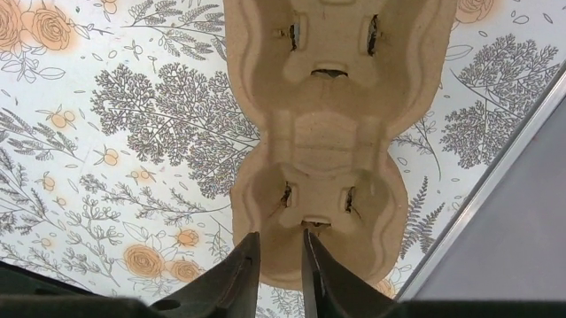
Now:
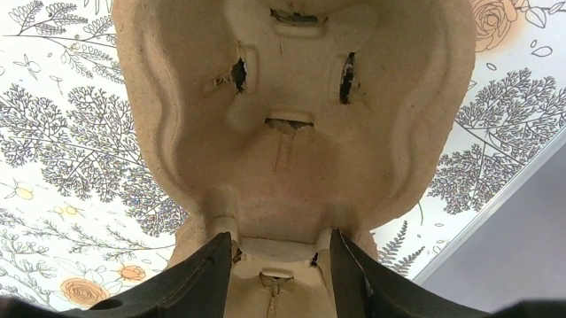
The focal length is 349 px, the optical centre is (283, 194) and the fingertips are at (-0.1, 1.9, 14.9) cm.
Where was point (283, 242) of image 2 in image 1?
[328, 151]
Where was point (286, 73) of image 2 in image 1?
[328, 33]
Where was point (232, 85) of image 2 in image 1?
[289, 41]
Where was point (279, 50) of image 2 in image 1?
[323, 16]
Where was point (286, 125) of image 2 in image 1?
[327, 75]
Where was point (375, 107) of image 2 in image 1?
[393, 41]
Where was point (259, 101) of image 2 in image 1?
[308, 56]
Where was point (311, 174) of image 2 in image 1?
[348, 101]
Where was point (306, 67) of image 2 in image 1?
[342, 28]
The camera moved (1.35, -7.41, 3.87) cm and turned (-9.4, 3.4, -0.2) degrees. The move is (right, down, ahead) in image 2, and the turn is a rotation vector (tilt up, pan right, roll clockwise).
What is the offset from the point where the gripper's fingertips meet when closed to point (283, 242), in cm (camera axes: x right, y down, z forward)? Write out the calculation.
In image 1: (328, 151)
Lens distortion: small
Corrected for the turn = (328, 151) rotated by (9.4, -3.4, 0.2) degrees = (308, 92)
Disparity in y = 92 - 242 = -150 px
Pixels from centre = 92 - 194 = -102 px
Depth = (focal length * move down - pixels from centre * move ahead) / disparity = (349 * (-7.41) - (-102) * 3.87) / (-150) = (-2586.09 - (-394.74)) / (-150) = -2191.35 / (-150) = 14.6 cm
Right of the camera = (x - centre x) * depth / focal length = (283 - 283) * 14.6 / 349 = 0.0 cm
Down from the camera = (y - centre y) * depth / focal length = (242 - 194) * 14.6 / 349 = 2.0 cm
Offset = (right, down, depth) - fingertips = (0.0, 2.0, 14.6) - (-0.1, 1.9, 14.9) = (0.1, 0.1, -0.3) cm
Is that point where the fingertips would close? yes
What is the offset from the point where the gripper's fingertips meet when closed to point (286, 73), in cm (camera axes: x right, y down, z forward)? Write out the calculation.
In image 1: (328, 33)
Lens distortion: small
Corrected for the turn = (328, 33) rotated by (9.4, -3.4, 0.2) degrees = (311, -41)
Disparity in y = -41 - 73 = -114 px
Pixels from centre = -41 - 194 = -235 px
Depth = (focal length * move down - pixels from centre * move ahead) / disparity = (349 * (-7.41) - (-235) * 3.87) / (-114) = (-2586.09 - (-909.45)) / (-114) = -1676.64 / (-114) = 14.7 cm
Right of the camera = (x - centre x) * depth / focal length = (286 - 283) * 14.7 / 349 = 0.1 cm
Down from the camera = (y - centre y) * depth / focal length = (73 - 194) * 14.7 / 349 = -5.1 cm
Offset = (right, down, depth) - fingertips = (0.1, -5.1, 14.7) - (-0.1, 1.9, 14.9) = (0.2, -7.0, -0.2) cm
Is that point where the fingertips would close? no
